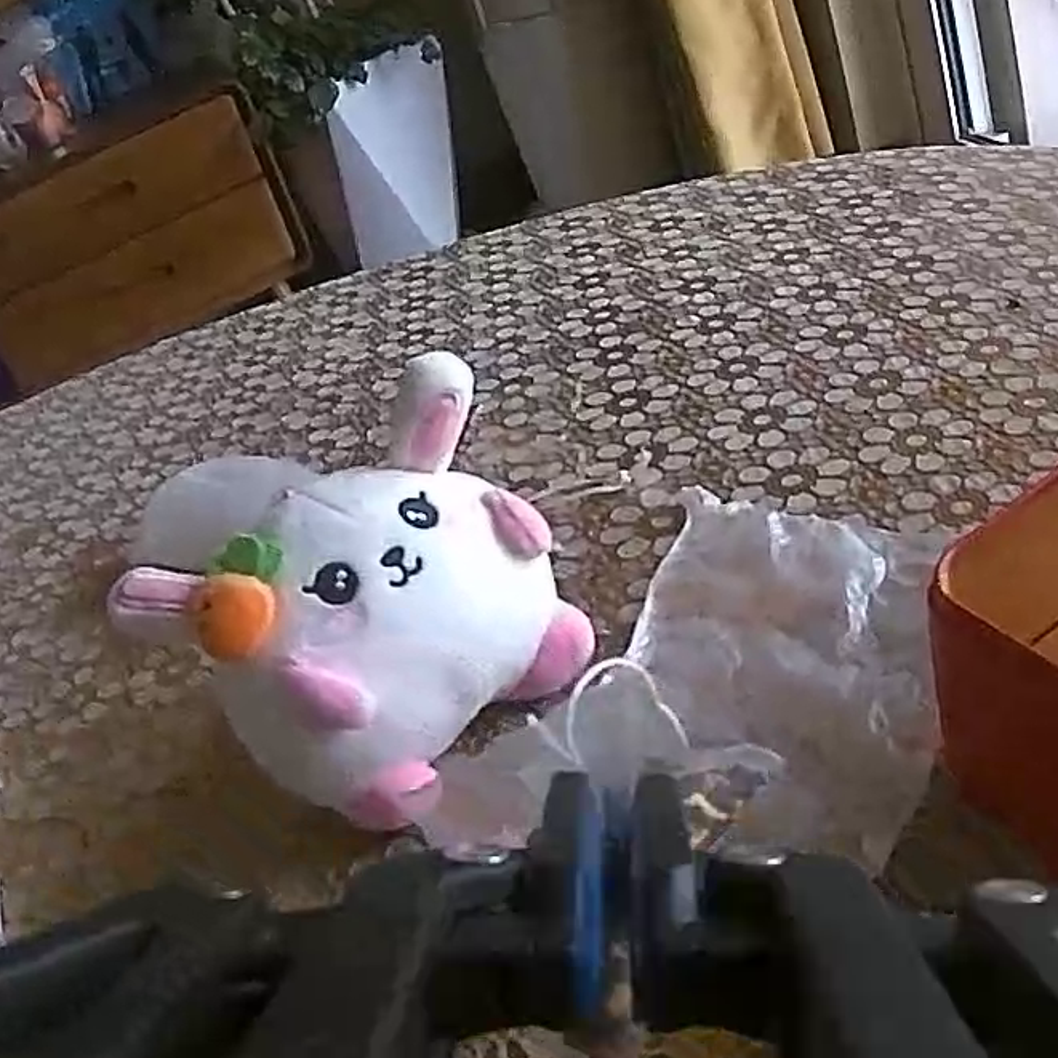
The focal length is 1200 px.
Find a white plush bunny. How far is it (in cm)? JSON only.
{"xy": [360, 612], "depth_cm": 31.7}
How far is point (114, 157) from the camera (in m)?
1.608
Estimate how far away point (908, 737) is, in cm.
31.9
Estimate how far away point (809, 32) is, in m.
1.654
